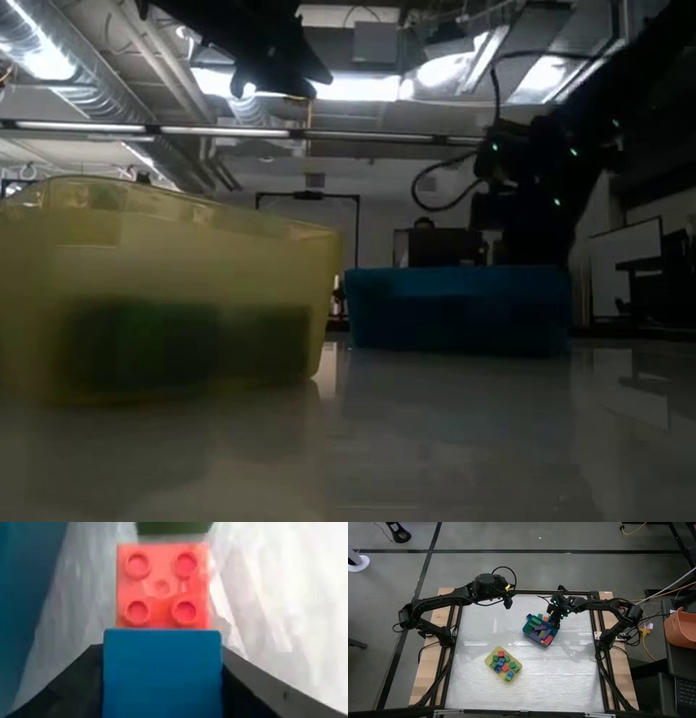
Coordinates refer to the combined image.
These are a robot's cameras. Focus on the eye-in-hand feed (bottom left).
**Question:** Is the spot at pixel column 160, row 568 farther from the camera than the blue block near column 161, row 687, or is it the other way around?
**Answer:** the spot at pixel column 160, row 568

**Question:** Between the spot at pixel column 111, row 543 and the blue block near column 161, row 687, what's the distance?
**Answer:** 8.1cm

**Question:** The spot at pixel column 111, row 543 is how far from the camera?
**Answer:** 14.5cm

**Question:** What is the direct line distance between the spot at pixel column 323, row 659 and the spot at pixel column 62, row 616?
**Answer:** 10.6cm

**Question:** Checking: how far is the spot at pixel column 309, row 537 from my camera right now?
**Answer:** 15.0cm

